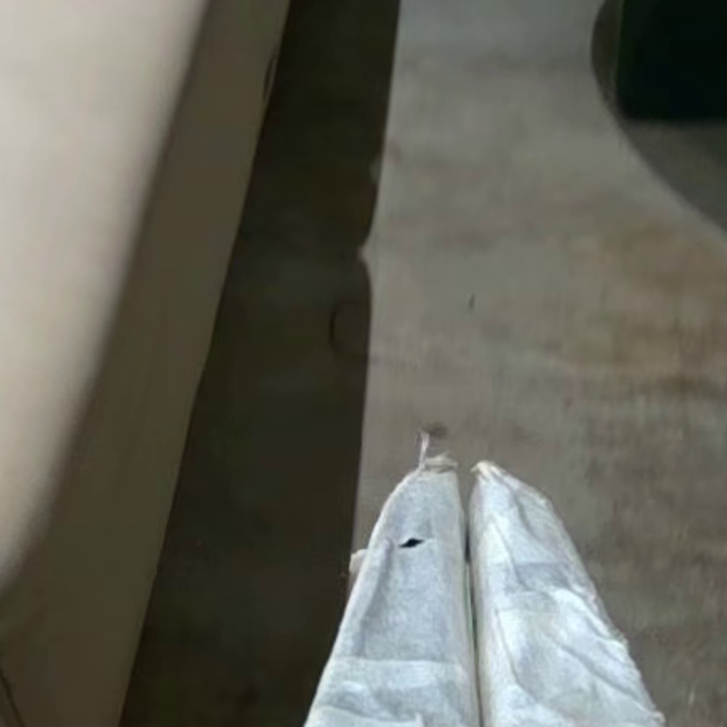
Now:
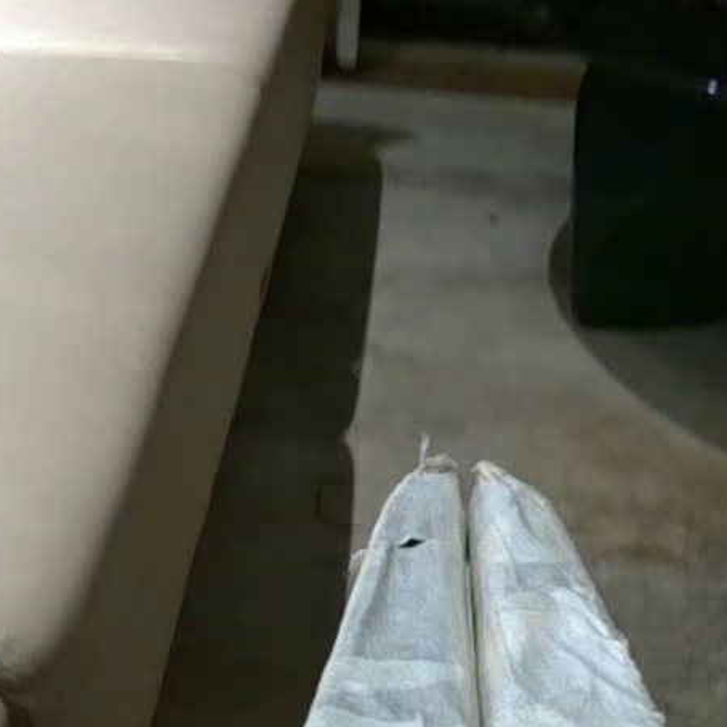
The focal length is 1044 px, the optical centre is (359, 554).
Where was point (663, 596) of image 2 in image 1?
[705, 435]
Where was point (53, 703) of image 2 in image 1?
[22, 624]
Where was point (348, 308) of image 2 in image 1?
[365, 99]
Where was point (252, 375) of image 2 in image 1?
[259, 181]
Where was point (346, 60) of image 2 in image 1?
out of view
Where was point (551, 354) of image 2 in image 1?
[591, 153]
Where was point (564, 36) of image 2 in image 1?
out of view
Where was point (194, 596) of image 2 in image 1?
[199, 437]
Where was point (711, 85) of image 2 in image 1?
out of view
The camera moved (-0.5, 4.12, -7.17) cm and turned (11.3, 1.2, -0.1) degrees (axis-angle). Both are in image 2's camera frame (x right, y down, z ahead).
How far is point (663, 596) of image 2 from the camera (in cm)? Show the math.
Match in image 1: (705, 435)
Lens distortion: small
Without the rotation = (705, 435) rotated by (-11.3, -1.2, 0.1) degrees = (680, 642)
Disparity in y = 642 - 596 = 46 px
Pixels from centre = 642 - 554 = 88 px
Depth = (focal length * move down - pixels from centre * move ahead) / disparity = (1044 * 4.12 - 88 * (-7.17)) / 46 = (4301.28 - (-630.96)) / 46 = 4932.24 / 46 = 107.2 cm
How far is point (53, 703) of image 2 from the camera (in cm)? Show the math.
Match in image 1: (22, 624)
Lens distortion: small
Without the rotation = (22, 624) rotated by (-11.3, -1.2, 0.1) degrees = (-15, 837)
Disparity in y = 837 - 703 = 134 px
Pixels from centre = 837 - 554 = 283 px
Depth = (focal length * move down - pixels from centre * move ahead) / disparity = (1044 * 4.12 - 283 * (-7.17)) / 134 = (4301.28 - (-2029.11)) / 134 = 6330.39 / 134 = 47.2 cm
